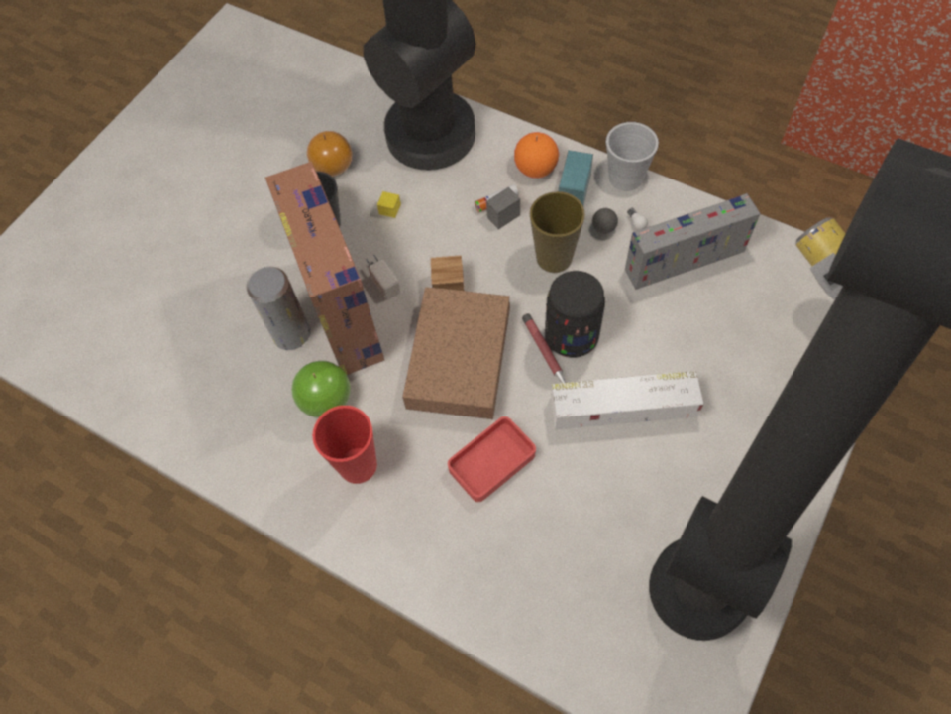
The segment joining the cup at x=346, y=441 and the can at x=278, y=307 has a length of 7.3 inches.
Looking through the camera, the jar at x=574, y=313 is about 40.6 inches away.
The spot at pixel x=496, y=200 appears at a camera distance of 47.3 inches.
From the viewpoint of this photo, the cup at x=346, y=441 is 41.6 inches away.
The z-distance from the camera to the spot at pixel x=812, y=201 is 91.3 inches.
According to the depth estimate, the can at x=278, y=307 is 41.5 inches from the camera.
